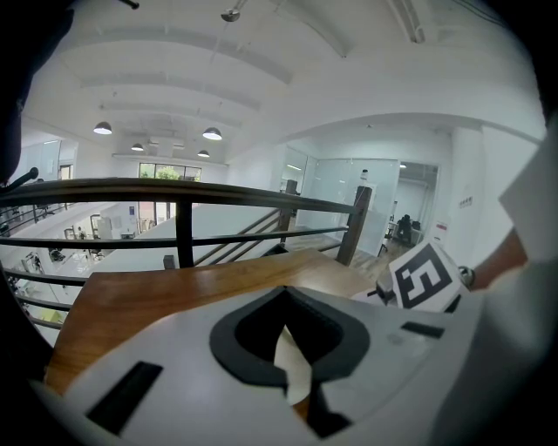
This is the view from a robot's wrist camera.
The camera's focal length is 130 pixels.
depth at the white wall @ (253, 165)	383.6 centimeters
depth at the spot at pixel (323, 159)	399.9 centimeters
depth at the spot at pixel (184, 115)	289.7 centimeters
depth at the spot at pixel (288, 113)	235.3 centimeters
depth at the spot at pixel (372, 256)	287.3 centimeters
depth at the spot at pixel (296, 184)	248.5 centimeters
